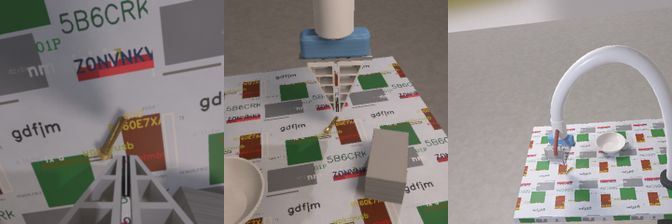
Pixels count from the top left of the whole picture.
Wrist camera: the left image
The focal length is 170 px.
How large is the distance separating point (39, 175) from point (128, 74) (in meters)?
0.124

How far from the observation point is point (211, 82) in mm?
128

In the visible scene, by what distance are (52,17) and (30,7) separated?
15 millimetres

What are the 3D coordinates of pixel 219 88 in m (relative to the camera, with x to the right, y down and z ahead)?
(0.084, -0.018, 0.129)

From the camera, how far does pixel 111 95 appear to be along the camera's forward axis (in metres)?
0.136

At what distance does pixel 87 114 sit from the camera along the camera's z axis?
0.143 metres

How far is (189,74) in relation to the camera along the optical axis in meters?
0.127

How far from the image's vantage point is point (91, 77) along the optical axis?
0.436 feet

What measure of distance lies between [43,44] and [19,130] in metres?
0.075

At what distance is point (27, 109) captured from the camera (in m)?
0.145

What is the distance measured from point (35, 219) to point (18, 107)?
0.398 feet

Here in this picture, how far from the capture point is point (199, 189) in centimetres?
16.0

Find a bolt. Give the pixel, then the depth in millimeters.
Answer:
(106, 150), 143 millimeters

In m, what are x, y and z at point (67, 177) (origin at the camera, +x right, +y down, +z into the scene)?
(-0.041, 0.062, 0.164)

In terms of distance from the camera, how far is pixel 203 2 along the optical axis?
0.366ft

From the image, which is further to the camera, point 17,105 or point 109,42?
point 17,105
